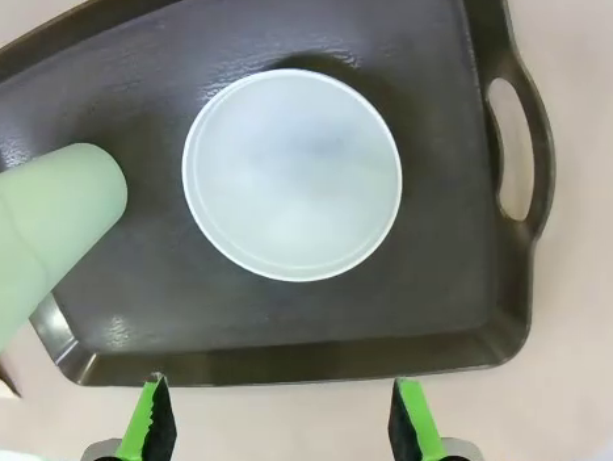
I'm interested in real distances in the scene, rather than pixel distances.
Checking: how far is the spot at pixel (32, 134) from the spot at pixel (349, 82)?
roughly 23.2 centimetres
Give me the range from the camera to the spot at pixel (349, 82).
roughly 26.6 centimetres
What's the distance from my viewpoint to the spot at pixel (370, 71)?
roughly 26.2 centimetres
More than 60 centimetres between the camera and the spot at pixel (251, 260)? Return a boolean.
false
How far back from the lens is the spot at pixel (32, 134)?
roughly 31.0 centimetres
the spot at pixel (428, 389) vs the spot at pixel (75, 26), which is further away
the spot at pixel (428, 389)
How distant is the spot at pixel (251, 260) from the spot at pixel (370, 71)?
roughly 12.8 centimetres
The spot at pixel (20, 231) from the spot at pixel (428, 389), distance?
roughly 30.7 centimetres
